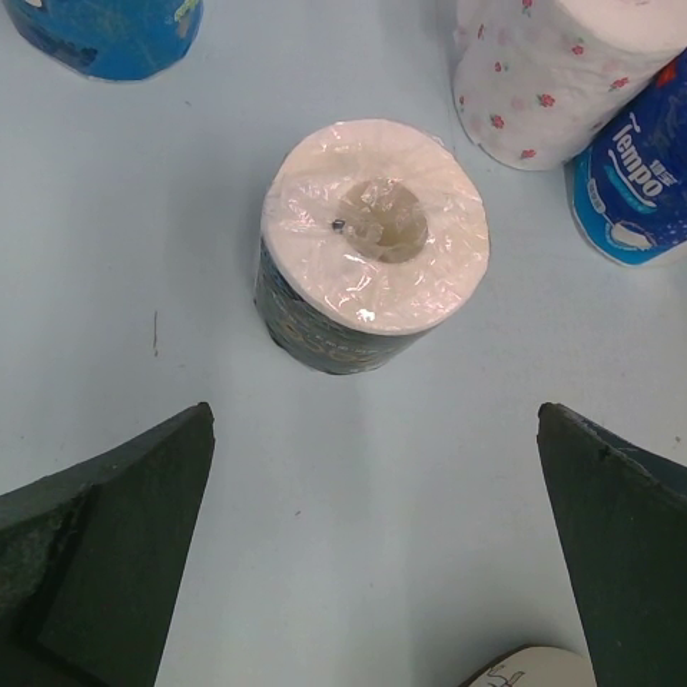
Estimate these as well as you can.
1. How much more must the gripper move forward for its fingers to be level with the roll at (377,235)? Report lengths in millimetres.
106mm or so.
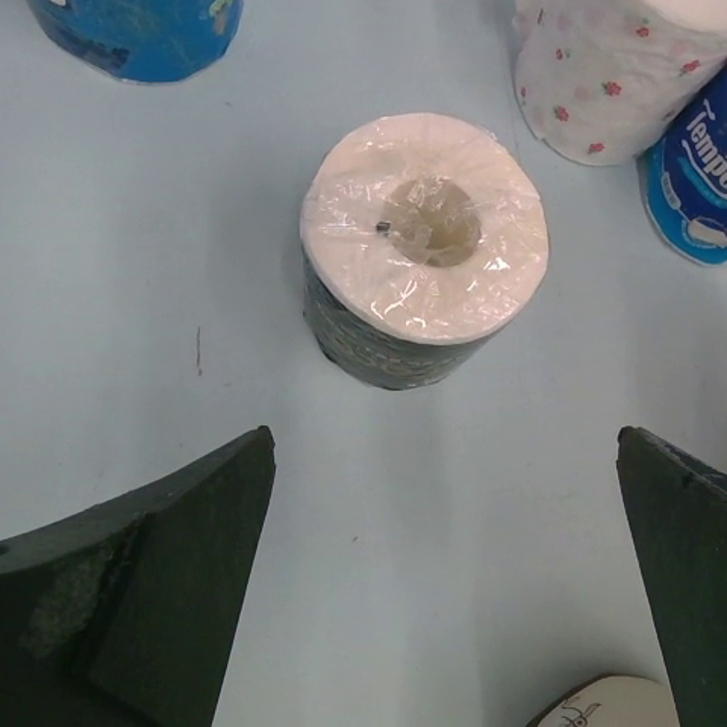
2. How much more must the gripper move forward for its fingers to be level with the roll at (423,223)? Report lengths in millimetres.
111mm or so.
